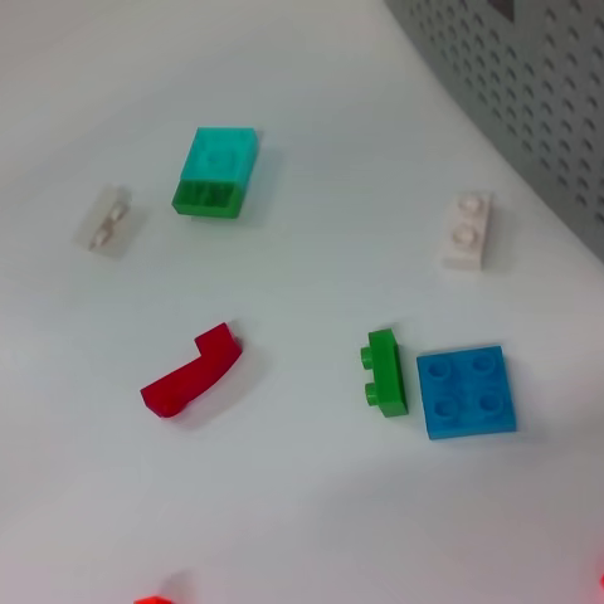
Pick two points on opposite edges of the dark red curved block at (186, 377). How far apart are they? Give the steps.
Real span ~ 4.8 cm
Edge pixels: (152, 410), (233, 335)
Apparent span = sqrt((233 - 152)**2 + (410 - 335)**2) = 110 px
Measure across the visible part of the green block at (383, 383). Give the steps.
Real span ~ 3.5 cm
Edge pixels: (375, 331), (389, 417)
Apparent span = sqrt((389 - 375)**2 + (417 - 331)**2) = 87 px
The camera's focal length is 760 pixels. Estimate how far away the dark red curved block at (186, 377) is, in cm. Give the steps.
Depth = focal length * real span / apparent span = 760 * 4.8 / 110 = 33.2 cm
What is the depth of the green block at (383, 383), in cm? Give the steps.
Depth = focal length * real span / apparent span = 760 * 3.5 / 87 = 30.6 cm
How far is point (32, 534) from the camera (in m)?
0.339
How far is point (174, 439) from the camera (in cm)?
33.5
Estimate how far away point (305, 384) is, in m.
0.325
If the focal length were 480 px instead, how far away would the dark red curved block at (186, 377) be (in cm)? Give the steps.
Depth = focal length * real span / apparent span = 480 * 4.8 / 110 = 20.9 cm
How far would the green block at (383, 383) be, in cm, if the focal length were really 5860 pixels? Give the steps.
Depth = focal length * real span / apparent span = 5860 * 3.5 / 87 = 235.7 cm
